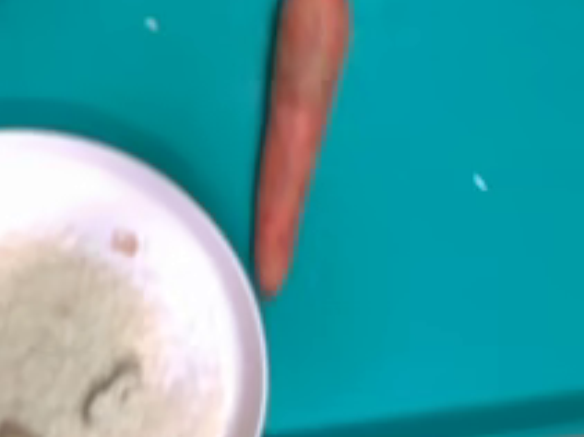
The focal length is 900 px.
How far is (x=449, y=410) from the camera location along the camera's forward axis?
0.39 meters

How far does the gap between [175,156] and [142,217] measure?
0.093 ft

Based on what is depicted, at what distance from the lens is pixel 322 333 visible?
378mm

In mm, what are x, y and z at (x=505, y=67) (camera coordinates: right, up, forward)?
(91, 64, 379)

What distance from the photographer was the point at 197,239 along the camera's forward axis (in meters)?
0.36

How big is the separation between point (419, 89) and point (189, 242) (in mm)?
114

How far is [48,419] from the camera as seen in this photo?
1.150 feet

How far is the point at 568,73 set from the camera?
1.256 feet

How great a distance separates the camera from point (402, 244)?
379 millimetres

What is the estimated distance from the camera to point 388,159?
37.6 centimetres

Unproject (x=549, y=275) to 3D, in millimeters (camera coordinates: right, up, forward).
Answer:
(112, -25, 389)

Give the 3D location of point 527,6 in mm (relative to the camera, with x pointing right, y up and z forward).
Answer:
(100, 90, 378)

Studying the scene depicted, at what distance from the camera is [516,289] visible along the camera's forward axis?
38.7 centimetres

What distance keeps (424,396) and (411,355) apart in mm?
20

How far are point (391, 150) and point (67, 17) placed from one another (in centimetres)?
14.0

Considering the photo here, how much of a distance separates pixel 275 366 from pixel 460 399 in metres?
0.08

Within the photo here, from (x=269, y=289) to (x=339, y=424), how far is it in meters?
0.07

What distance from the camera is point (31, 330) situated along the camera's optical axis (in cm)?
35.0
